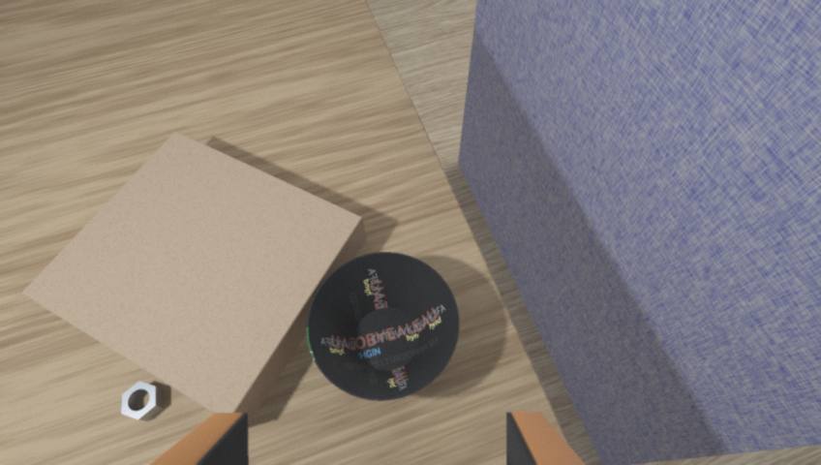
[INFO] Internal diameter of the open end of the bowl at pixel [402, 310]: 114 mm
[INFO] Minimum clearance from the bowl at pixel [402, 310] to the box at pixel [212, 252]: 8 mm
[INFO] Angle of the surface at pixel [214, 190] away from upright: 90°
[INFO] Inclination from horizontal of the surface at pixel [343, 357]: 57°
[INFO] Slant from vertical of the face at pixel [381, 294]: 34°
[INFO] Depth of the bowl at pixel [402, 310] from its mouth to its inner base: 48 mm
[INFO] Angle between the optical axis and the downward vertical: 28°
